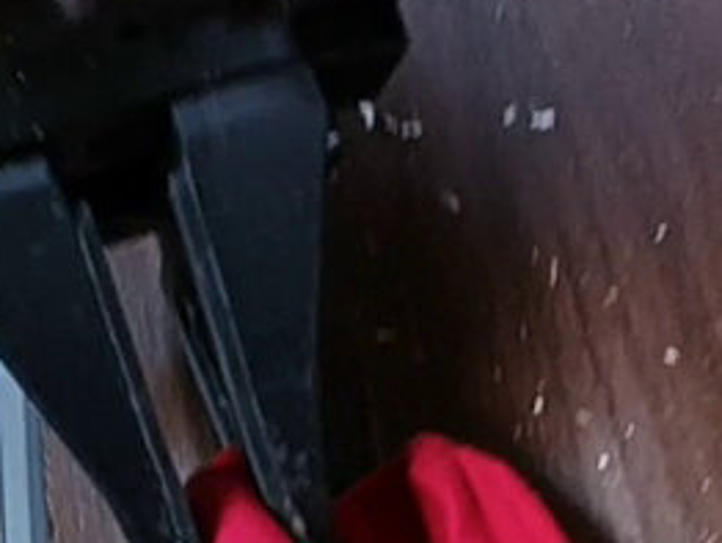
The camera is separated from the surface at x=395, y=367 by 166 mm.
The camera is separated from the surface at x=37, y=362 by 111 mm.
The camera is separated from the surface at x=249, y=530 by 122 mm.
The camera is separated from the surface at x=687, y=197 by 156 mm.
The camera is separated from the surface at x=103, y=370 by 114 mm.
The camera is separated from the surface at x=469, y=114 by 185 mm.
